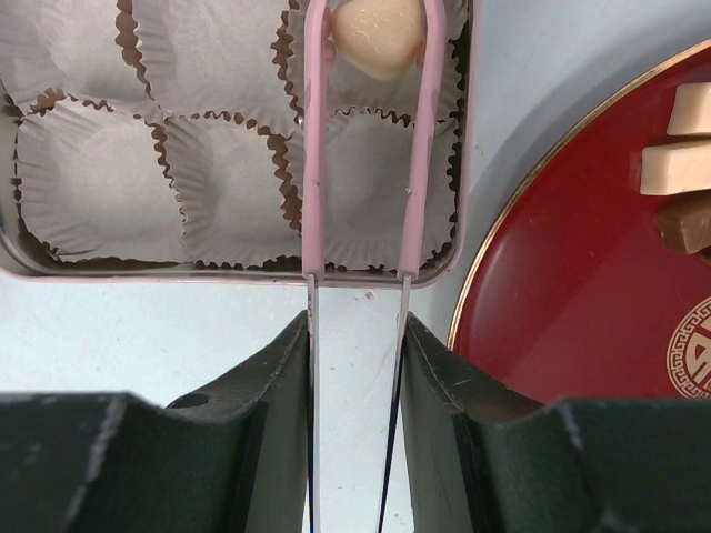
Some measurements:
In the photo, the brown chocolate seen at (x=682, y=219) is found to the right of the gripper.
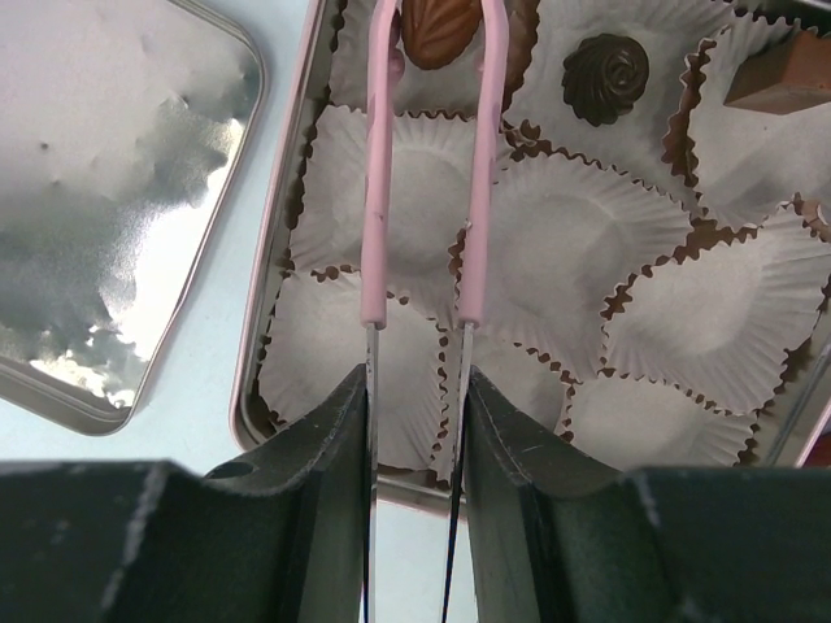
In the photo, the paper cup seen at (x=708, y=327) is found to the right of the gripper.
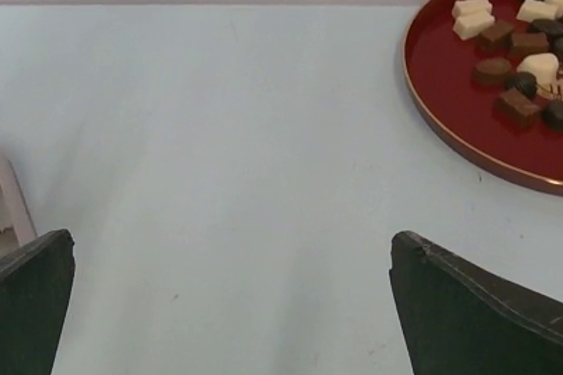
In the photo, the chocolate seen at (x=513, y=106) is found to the right of the gripper.
